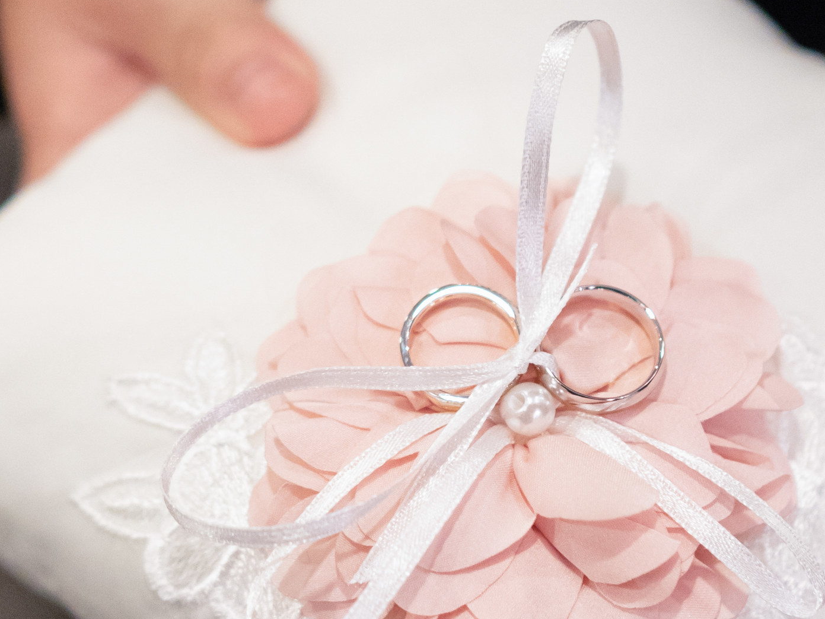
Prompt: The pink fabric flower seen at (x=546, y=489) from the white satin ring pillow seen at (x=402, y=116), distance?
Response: Just about 3 inches.

